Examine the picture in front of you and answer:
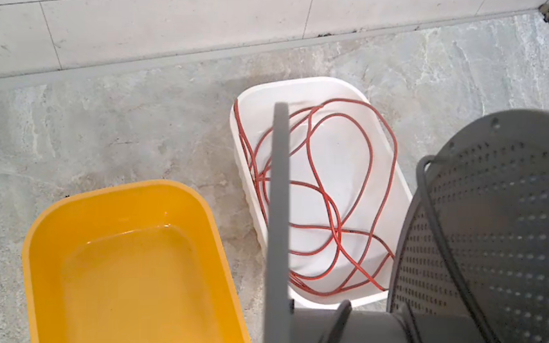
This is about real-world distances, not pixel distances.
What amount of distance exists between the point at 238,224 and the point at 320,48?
28.5 cm

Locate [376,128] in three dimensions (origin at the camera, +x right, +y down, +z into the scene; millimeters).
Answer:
(111, -40, 487)

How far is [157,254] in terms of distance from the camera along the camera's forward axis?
42.8cm

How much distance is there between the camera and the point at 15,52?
519 mm

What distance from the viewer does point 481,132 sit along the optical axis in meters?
0.133

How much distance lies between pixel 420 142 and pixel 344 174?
124mm

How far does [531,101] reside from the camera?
2.149 feet

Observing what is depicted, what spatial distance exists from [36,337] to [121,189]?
136 millimetres

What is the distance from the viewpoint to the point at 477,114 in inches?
24.44

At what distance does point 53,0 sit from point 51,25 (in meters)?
0.030

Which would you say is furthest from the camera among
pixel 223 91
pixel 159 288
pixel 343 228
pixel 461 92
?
pixel 461 92

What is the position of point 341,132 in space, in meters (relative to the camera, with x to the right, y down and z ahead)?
(0.080, -0.040, 0.539)

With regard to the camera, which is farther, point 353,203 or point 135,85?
point 135,85

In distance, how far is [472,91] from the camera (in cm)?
64.2

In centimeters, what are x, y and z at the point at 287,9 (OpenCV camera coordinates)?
(1.5, -19.8, 61.6)

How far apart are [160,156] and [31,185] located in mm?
136

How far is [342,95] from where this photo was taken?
517 mm

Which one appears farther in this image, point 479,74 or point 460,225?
point 479,74

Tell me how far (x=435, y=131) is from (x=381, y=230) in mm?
178

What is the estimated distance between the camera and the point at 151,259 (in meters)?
0.424

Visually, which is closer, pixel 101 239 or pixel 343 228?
pixel 101 239

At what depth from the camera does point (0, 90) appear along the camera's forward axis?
1.646 ft

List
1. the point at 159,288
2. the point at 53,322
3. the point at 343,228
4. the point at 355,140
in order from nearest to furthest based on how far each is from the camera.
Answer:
the point at 53,322, the point at 159,288, the point at 343,228, the point at 355,140
